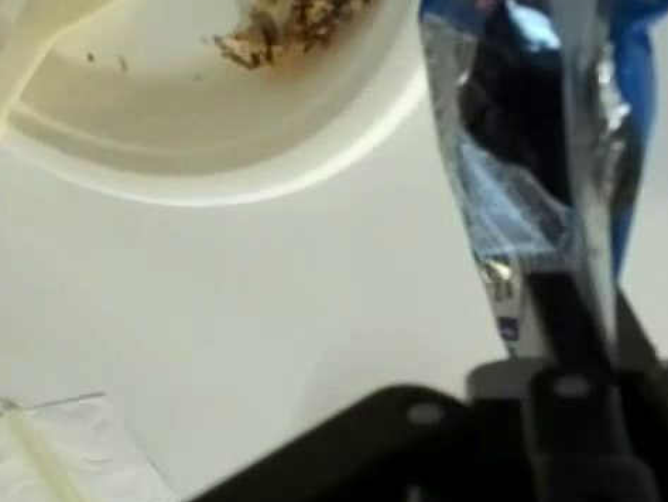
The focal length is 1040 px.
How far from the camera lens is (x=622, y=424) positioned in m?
0.121

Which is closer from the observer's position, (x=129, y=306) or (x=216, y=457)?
(x=129, y=306)

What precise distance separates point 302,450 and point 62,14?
0.669ft

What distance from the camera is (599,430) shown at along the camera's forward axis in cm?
11.7

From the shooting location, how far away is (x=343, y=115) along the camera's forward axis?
10.05 inches

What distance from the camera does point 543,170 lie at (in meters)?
0.142

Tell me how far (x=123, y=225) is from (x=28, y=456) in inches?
6.10

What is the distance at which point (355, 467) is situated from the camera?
0.358ft

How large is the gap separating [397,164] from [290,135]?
3.1 cm

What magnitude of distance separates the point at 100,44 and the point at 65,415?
0.176 meters

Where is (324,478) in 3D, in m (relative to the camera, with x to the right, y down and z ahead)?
(-0.001, 0.023, 0.107)

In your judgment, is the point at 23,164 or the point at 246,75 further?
the point at 23,164

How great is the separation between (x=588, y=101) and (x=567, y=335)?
1.28 inches

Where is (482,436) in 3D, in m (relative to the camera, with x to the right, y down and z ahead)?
(0.018, 0.022, 0.124)

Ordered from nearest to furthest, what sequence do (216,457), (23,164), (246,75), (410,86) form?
(410,86)
(246,75)
(23,164)
(216,457)

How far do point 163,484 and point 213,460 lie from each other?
0.119ft

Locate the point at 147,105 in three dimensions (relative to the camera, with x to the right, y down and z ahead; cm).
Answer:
(-5.3, -4.2, 30.0)

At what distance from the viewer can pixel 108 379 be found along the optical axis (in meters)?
0.393

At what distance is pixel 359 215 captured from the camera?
0.967 feet

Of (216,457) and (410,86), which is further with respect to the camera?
(216,457)

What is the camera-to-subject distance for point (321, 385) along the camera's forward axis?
342 millimetres

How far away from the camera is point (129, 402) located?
396 millimetres

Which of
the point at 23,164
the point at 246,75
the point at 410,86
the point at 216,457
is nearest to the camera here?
the point at 410,86
